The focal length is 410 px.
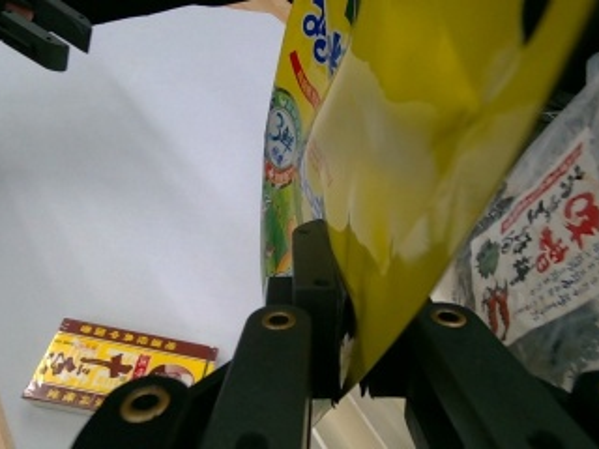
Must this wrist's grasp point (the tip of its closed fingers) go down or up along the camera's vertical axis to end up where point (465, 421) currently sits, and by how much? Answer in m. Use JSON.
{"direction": "down", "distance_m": 0.019}

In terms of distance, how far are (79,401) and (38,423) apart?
4.1 cm

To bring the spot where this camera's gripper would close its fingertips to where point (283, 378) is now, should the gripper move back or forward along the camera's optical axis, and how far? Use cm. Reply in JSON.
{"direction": "back", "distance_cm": 5.6}

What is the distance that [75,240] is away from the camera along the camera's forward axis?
374mm

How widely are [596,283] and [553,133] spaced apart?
0.115 metres

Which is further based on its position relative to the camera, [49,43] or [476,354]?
[49,43]

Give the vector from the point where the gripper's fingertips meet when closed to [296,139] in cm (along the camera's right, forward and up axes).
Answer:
(-1.1, 5.2, 4.1)

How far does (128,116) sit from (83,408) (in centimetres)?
32.9

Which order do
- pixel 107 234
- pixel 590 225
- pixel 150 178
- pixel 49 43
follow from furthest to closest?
1. pixel 150 178
2. pixel 107 234
3. pixel 49 43
4. pixel 590 225

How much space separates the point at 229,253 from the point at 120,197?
128mm

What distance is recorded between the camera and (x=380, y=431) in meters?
0.256

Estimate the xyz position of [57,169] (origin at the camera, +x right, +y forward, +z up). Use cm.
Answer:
(-25.0, 42.0, 5.7)

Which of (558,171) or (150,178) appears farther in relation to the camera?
(150,178)

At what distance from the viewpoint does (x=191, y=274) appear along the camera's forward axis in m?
0.372

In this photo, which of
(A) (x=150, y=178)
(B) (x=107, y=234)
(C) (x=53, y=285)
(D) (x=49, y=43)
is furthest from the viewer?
(A) (x=150, y=178)

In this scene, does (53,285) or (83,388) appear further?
(53,285)

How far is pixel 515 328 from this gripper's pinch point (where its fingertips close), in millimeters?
181

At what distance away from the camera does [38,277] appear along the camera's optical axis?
34.9 centimetres

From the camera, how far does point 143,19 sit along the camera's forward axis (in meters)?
0.606

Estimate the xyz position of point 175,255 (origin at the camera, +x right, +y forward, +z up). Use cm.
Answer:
(-11.6, 38.1, -2.9)

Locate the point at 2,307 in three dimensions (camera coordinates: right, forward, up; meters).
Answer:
(-0.241, 0.330, -0.068)

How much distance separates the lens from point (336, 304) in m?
0.076

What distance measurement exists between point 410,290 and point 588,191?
200mm

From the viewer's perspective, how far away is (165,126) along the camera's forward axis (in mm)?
480

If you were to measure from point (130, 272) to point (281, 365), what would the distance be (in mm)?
341

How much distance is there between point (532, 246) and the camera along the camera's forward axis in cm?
24.3

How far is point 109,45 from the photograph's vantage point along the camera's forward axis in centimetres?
55.6
